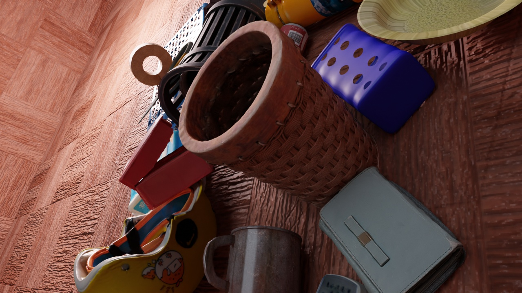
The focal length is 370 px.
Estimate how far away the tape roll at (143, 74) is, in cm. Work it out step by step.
Opposite edges: (161, 46), (137, 79)
Physical size across the view ≈ 9.4 cm
Size in the image = √((161 - 137)² + (79 - 46)²) = 41 px
Distance = focal length · physical size / size in the image = 370 · 9.4 / 41 = 84.8 cm
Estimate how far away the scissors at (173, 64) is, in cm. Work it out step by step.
Opposite edges: (191, 41), (138, 122)
Physical size across the view ≈ 21.3 cm
Size in the image = √((191 - 138)² + (122 - 41)²) = 97 px
Distance = focal length · physical size / size in the image = 370 · 21.3 / 97 = 81.2 cm
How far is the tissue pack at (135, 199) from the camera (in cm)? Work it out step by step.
Opposite edges: (175, 129), (133, 215)
Physical size across the view ≈ 20.6 cm
Size in the image = √((175 - 133)² + (215 - 129)²) = 96 px
Distance = focal length · physical size / size in the image = 370 · 20.6 / 96 = 79.4 cm
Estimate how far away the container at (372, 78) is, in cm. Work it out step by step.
Opposite edges: (330, 40), (418, 108)
Physical size across the view ≈ 13.7 cm
Size in the image = √((418 - 330)² + (108 - 40)²) = 111 px
Distance = focal length · physical size / size in the image = 370 · 13.7 / 111 = 45.7 cm
